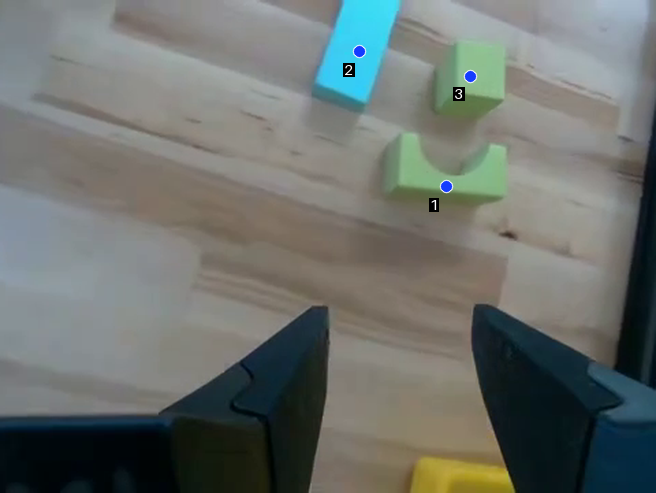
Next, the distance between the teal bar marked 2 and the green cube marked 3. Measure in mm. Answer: 62 mm
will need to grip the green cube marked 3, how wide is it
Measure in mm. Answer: 40 mm
